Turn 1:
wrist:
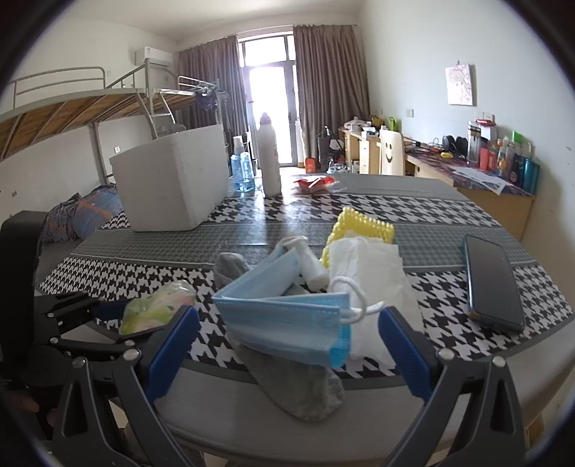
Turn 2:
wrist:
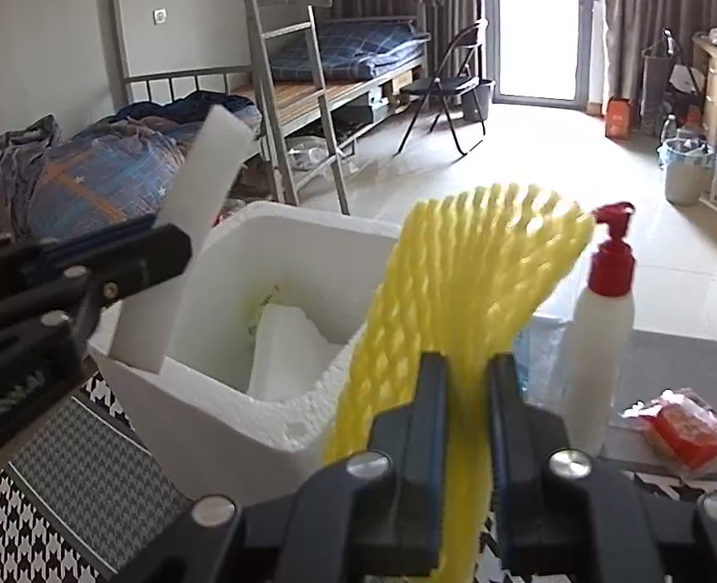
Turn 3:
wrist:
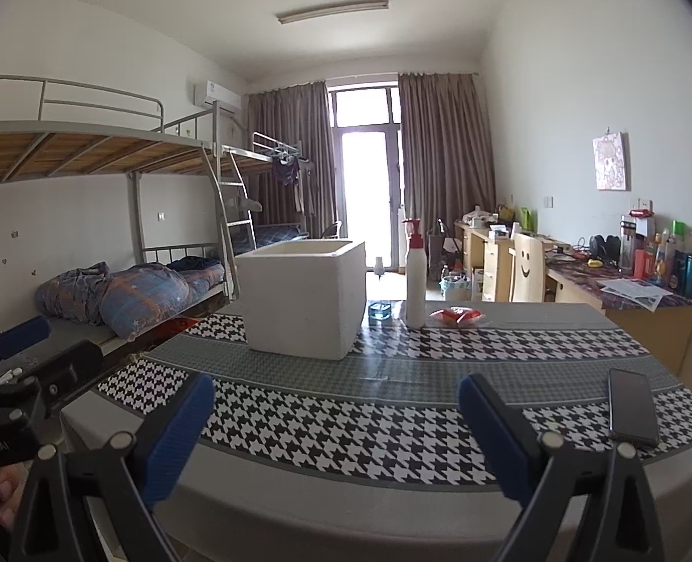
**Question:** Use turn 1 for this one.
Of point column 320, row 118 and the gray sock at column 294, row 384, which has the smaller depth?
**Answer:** The gray sock at column 294, row 384

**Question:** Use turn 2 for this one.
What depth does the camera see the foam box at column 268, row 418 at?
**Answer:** 20.1 centimetres

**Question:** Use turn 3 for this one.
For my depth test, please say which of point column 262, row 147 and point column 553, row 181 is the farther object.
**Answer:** Point column 262, row 147

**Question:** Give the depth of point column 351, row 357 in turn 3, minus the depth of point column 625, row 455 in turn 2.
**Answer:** 12.8 centimetres

